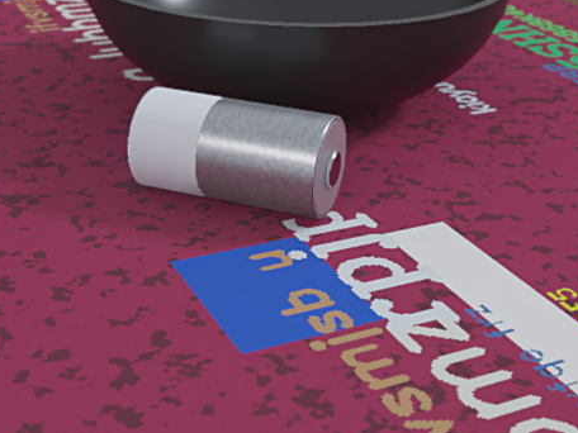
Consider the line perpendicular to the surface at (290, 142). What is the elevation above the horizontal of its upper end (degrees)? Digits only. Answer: 45
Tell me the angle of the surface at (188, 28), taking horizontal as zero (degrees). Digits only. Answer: 80
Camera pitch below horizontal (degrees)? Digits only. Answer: 27
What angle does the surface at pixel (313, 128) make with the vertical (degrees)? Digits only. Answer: 68
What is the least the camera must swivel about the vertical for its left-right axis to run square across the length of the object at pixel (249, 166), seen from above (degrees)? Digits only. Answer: 70
